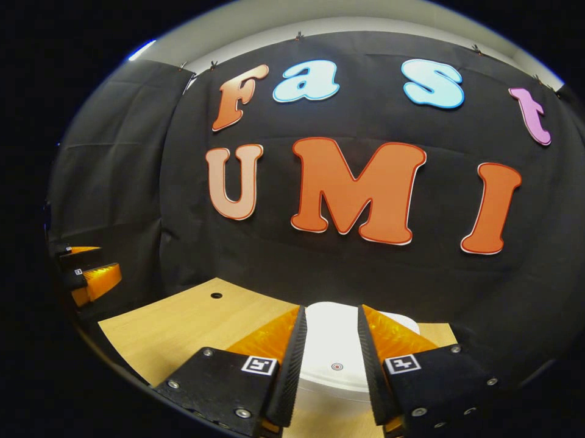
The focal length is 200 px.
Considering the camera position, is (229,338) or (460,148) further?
(229,338)

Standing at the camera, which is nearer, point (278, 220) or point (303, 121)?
point (303, 121)

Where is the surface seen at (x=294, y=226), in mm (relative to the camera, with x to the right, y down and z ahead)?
(4, 28, 628)

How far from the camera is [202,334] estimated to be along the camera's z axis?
1.553 feet

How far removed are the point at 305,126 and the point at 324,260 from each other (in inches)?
18.93

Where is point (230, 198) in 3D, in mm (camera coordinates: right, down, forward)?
(-241, -91, 724)

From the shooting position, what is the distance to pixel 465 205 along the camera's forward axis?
37.5 centimetres

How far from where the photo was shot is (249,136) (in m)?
0.62

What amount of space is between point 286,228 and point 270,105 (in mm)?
485

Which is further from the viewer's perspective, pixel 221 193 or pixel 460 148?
pixel 221 193

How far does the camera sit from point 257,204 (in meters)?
0.67

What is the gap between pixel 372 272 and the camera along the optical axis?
1.803 feet

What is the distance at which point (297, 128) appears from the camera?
539mm

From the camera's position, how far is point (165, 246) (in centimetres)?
74.1

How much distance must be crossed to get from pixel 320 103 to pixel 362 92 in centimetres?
13.3

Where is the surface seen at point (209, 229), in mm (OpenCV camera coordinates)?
(-378, 51, 831)

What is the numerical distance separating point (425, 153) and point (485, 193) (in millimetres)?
225

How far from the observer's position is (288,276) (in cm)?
69.9

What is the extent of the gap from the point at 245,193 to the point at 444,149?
65.0 centimetres

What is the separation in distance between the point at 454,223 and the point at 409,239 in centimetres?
14.6

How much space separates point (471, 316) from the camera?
404 millimetres
